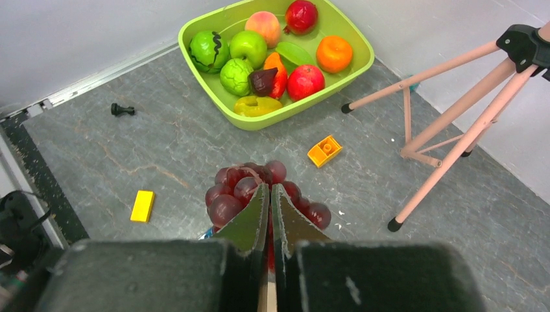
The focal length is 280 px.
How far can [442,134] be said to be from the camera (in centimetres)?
60.4

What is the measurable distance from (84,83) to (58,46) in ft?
0.277

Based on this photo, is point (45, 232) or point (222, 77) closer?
point (45, 232)

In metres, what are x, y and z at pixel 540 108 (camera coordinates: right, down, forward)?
(0.467, -0.085, 0.486)

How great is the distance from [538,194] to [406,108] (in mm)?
354

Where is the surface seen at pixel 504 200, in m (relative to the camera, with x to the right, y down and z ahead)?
(0.458, 0.086, 0.551)

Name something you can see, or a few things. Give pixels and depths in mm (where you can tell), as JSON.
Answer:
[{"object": "peach", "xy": [264, 27], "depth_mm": 592}, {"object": "pink tripod", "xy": [454, 104]}, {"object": "lime-green tub", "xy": [363, 49], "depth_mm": 593}]

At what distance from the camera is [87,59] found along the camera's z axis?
0.587m

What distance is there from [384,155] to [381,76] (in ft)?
0.685

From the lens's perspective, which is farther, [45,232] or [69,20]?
[69,20]

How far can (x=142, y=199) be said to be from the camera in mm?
461

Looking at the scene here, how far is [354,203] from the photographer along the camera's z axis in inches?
20.23

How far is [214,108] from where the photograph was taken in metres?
0.568

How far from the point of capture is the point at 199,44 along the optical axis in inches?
21.20

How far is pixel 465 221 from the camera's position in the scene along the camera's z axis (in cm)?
52.2

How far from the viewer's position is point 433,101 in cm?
63.3

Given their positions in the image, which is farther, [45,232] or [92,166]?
[92,166]

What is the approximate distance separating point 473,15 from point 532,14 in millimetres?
80
